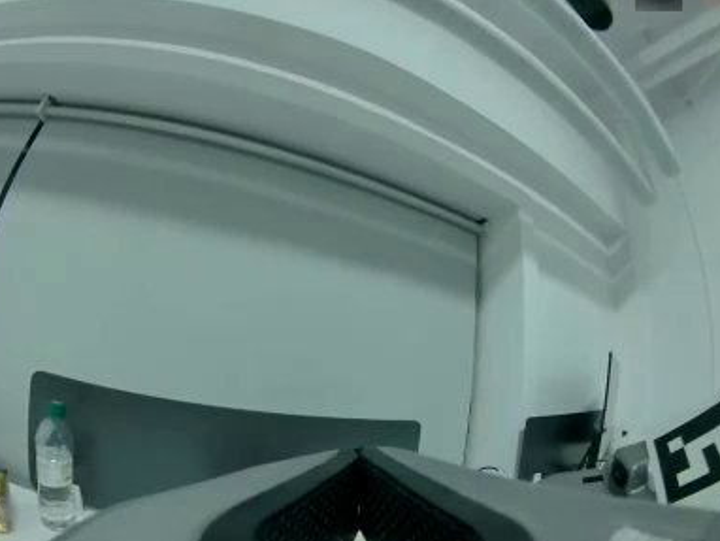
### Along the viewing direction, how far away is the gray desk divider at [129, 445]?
About 0.395 m.

